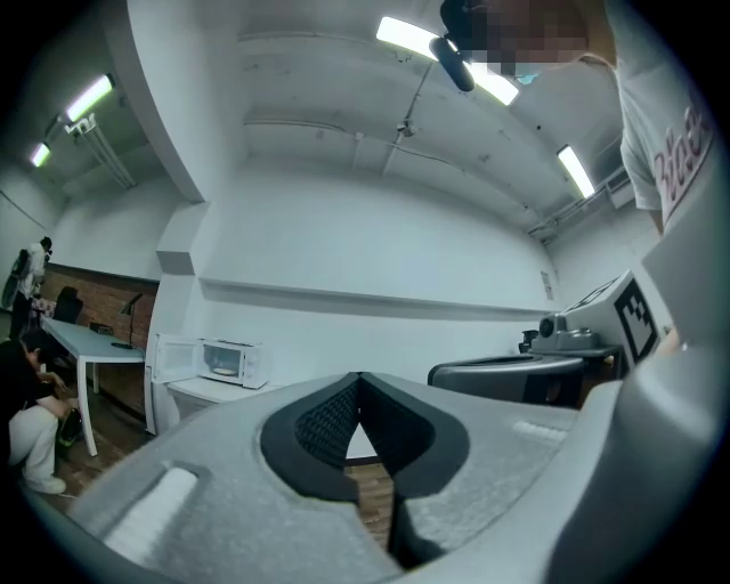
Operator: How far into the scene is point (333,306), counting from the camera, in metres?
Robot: 1.493 m
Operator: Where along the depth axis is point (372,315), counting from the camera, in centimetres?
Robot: 154.3 cm
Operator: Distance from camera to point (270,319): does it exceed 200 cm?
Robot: No
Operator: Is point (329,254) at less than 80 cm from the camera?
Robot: No
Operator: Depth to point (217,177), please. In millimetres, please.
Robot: 1193 mm
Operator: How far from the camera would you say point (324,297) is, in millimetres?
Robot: 1498 mm
